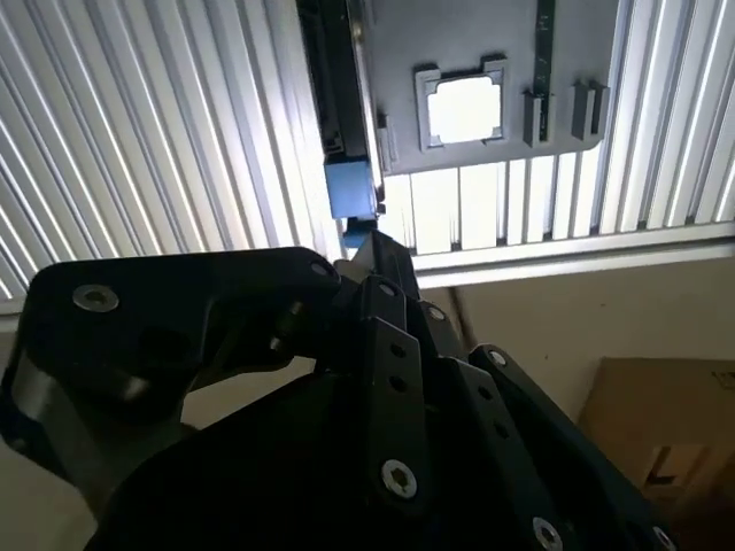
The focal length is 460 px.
Please identify which of the disk at x=350, y=189 and the chip at x=465, y=109 is nearest the camera. Reply in plain English. -> The disk is nearer the lens.
Where along the depth axis is the surface at x=422, y=238, counting from the camera, in centimeters? Reply in plain English. -> The camera is 39.2 centimeters from the surface at x=422, y=238.
Say the depth of the surface at x=91, y=103. In centimeters, please. Reply in plain English. -> 33.5 centimeters, roughly.
what is distance of the surface at x=277, y=64 to the camera
In centimeters, please. Reply in plain English. -> The surface at x=277, y=64 sits about 32.2 centimeters away.
